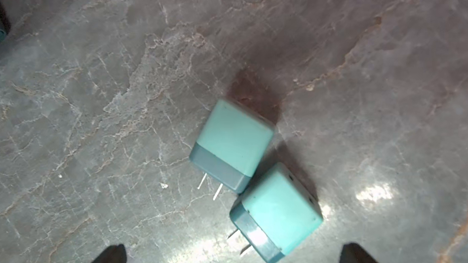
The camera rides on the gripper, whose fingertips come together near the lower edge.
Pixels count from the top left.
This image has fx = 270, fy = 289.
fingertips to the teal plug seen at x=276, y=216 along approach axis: 0.056m
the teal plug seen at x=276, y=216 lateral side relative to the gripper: Right
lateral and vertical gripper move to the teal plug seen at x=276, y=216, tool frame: 0.028m to the right, 0.039m down
